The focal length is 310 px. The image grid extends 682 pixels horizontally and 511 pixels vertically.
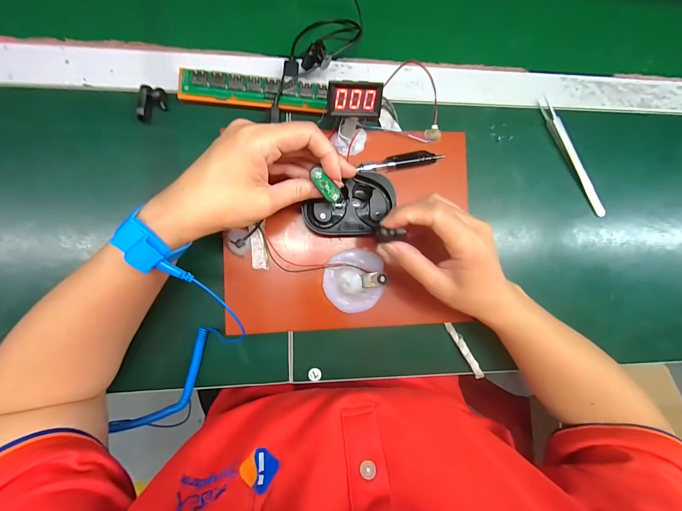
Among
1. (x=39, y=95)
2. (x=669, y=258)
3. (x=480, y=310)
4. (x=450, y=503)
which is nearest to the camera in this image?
(x=450, y=503)

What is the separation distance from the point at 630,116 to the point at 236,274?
479 mm

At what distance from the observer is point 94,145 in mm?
312

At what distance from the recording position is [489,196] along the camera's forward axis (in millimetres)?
355

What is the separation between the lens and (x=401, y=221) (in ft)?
0.782

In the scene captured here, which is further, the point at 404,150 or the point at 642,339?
the point at 642,339

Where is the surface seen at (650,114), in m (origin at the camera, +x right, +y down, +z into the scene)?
(0.356, -0.162, 0.359)

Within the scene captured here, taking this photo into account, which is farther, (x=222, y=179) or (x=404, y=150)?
(x=404, y=150)

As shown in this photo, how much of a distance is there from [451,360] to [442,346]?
0.017 m

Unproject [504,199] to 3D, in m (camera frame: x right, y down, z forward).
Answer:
(0.185, -0.063, 0.352)

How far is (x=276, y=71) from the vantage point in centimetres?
30.9

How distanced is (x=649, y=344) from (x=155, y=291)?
53.3 centimetres

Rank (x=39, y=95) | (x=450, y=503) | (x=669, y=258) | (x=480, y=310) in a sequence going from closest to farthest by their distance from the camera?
(x=450, y=503), (x=480, y=310), (x=39, y=95), (x=669, y=258)

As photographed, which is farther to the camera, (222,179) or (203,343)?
(203,343)

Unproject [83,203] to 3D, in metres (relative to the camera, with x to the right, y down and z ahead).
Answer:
(-0.254, -0.051, 0.307)

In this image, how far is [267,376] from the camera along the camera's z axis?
0.321 m

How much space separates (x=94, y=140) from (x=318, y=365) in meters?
0.321

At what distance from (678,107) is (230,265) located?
538 mm

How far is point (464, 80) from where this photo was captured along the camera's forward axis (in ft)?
1.140

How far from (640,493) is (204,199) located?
0.365m

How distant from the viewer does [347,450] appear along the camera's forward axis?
239 mm

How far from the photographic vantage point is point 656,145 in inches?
14.22

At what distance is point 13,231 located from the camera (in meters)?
0.299
